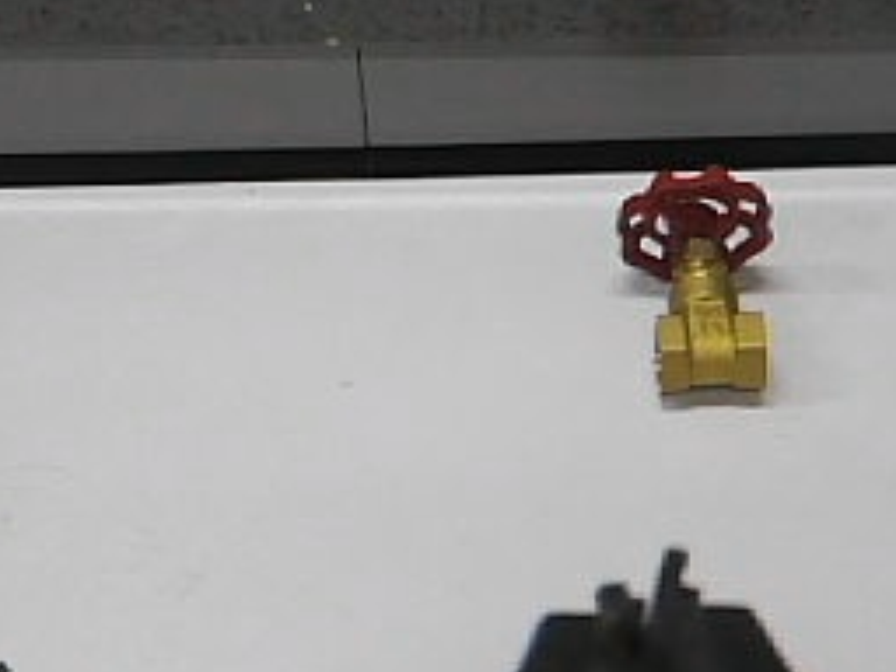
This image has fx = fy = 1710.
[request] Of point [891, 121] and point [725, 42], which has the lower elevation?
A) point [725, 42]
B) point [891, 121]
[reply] B) point [891, 121]
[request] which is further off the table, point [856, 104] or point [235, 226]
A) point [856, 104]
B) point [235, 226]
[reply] A) point [856, 104]
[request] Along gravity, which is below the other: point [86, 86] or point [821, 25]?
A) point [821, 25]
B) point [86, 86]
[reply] B) point [86, 86]
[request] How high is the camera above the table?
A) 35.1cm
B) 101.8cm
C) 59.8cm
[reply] A) 35.1cm
